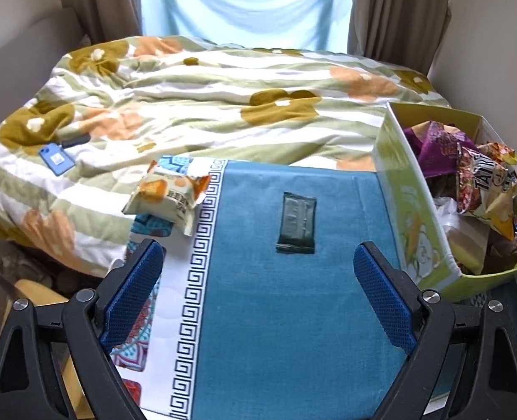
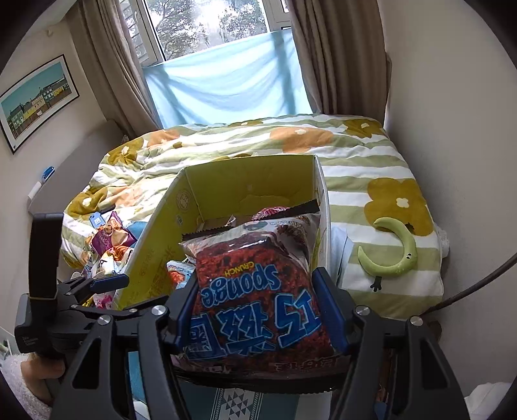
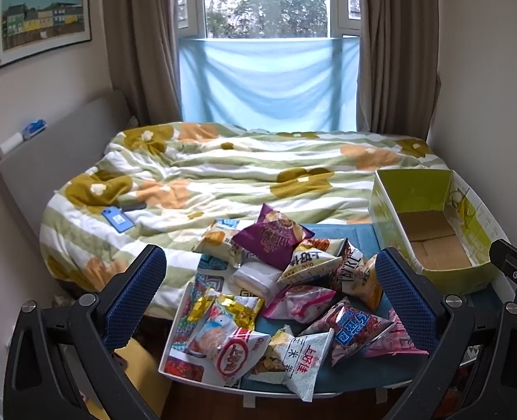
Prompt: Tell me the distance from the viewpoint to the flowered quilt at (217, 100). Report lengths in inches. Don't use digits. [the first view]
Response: Thirty-three inches

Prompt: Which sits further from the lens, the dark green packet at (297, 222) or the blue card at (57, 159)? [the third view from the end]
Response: The blue card

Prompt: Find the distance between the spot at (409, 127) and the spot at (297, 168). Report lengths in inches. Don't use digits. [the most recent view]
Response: Thirty-eight inches

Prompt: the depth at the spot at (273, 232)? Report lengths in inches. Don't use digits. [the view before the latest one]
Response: Four inches

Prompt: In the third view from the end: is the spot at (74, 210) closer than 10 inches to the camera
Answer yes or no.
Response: No

